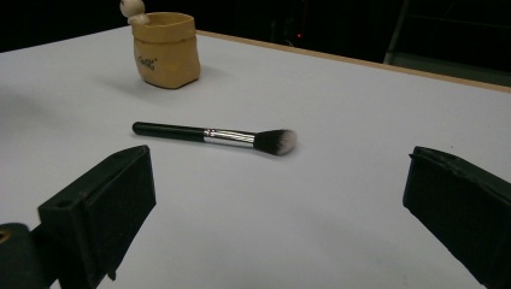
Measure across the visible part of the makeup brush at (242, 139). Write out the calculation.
Real span ≈ 14.1 cm
Endpoints: (144, 135), (296, 142)
Apparent span = √((296 − 144)² + (142 − 135)²) = 152 px
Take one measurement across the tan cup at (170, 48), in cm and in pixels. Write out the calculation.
Real span ≈ 7.3 cm
Endpoints: (136, 53), (195, 46)
Apparent span = √((195 − 136)² + (53 − 46)²) = 59 px
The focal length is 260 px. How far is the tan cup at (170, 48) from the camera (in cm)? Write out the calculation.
Depth = focal length × real span ÷ apparent span = 260 × 7.3 ÷ 59 = 32.2 cm
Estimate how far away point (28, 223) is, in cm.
16.8
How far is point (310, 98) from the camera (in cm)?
31.6
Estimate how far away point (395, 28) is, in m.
1.418
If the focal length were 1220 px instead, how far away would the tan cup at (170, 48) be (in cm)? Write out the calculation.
Depth = focal length × real span ÷ apparent span = 1220 × 7.3 ÷ 59 = 150.9 cm
